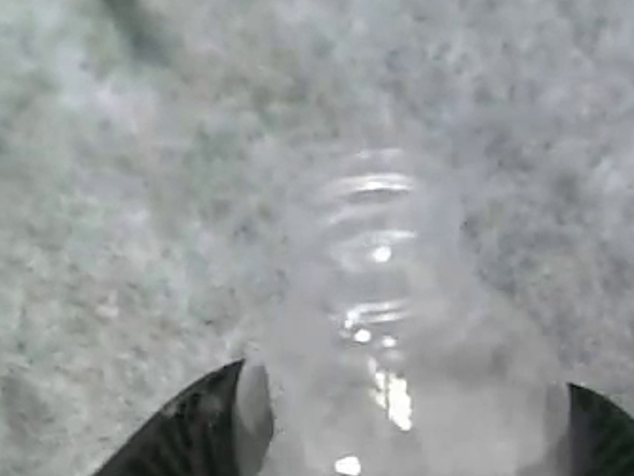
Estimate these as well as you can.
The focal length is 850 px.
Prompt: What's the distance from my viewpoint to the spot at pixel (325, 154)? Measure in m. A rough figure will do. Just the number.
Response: 0.12

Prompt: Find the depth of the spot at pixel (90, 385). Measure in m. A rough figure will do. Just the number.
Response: 0.14

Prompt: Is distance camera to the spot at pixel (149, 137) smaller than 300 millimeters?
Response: yep

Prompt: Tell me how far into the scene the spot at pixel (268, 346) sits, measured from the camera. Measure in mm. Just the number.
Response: 129

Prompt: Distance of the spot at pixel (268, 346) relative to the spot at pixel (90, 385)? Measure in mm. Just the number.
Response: 33

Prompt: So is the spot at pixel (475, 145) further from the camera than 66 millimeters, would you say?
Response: yep

